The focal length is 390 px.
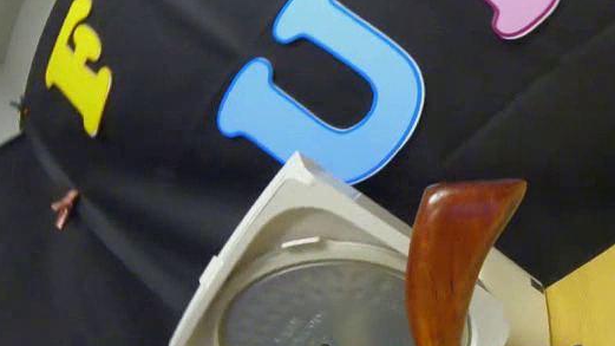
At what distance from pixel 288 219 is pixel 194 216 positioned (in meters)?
0.589

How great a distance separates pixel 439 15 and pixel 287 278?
1.469 ft

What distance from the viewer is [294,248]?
236 mm

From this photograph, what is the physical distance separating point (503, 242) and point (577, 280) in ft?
0.473

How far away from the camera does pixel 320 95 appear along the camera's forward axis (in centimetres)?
59.9

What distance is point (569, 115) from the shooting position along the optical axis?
443mm

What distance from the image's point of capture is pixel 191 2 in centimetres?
63.4

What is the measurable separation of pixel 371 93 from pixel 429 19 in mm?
154

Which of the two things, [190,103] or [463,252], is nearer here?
[463,252]

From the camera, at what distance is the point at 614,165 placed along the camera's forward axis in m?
0.433

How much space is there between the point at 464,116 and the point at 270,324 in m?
0.424

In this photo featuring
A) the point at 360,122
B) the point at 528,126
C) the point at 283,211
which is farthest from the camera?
the point at 360,122

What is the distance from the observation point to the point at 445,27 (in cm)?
47.9

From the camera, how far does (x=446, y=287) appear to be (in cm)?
9.5

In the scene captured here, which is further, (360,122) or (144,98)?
(144,98)

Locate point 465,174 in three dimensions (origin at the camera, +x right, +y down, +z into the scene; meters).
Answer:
(0.239, 0.000, 0.540)

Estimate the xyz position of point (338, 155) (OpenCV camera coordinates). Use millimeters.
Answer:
(50, -32, 619)

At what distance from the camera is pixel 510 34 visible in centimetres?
44.2

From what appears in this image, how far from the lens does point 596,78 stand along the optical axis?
0.404 meters

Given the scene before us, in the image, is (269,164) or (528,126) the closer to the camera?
(528,126)

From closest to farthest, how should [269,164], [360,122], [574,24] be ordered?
1. [574,24]
2. [360,122]
3. [269,164]

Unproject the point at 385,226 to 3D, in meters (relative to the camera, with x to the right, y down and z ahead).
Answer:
(0.046, 0.036, 0.220)

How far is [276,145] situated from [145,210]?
38.2 cm
